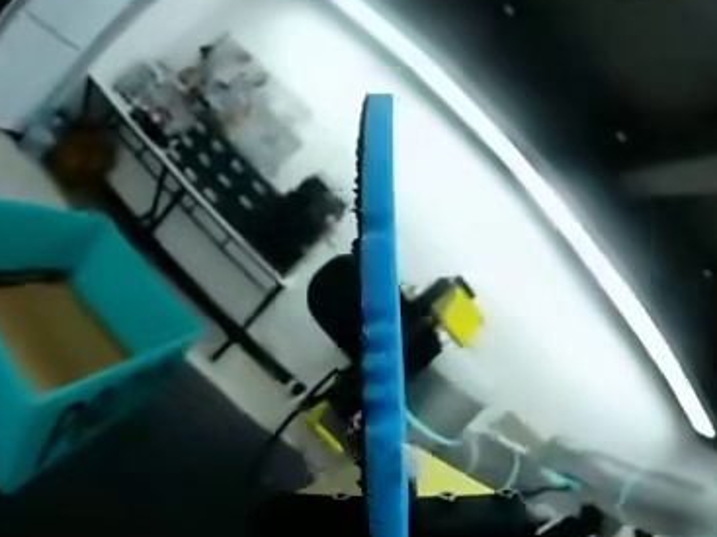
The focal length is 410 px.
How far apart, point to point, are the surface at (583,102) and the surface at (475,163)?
About 1.01 m apart.

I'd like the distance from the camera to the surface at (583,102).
Its depth is about 2.67 m.

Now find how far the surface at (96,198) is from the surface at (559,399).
Roughly 4.26 m in a straight line.

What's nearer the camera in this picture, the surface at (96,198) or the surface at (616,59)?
The surface at (616,59) is in front.

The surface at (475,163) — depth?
That's 3.06 m.

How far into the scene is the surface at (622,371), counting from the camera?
That's 3.18 m.

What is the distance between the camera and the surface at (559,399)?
3.17 m or so.

